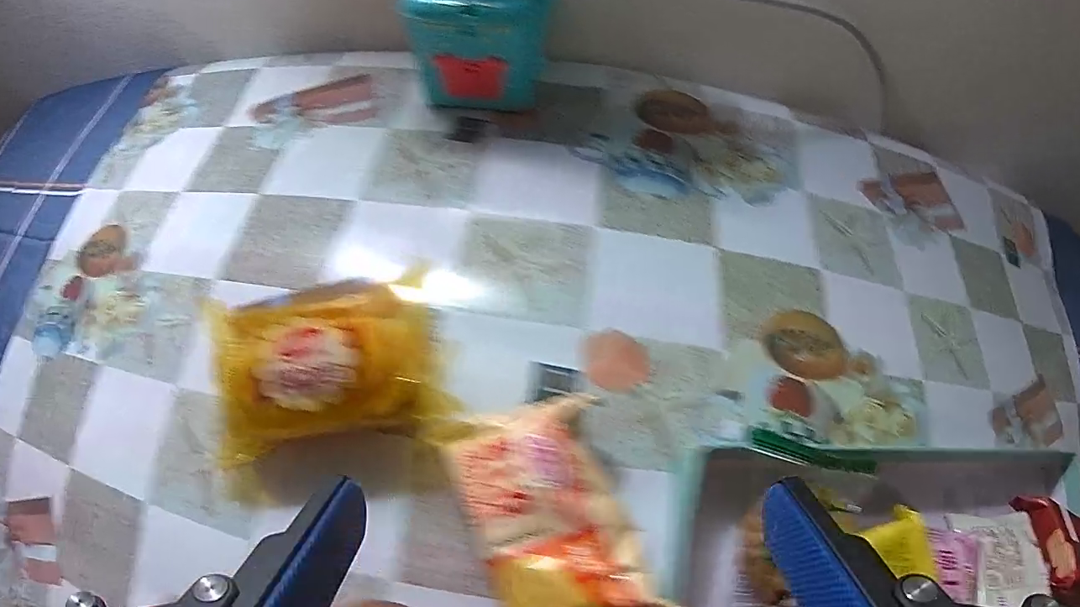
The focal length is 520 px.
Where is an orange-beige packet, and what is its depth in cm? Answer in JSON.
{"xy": [569, 575], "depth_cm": 16.0}
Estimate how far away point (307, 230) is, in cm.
25.4
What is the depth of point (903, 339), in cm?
25.8
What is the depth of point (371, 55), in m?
0.326
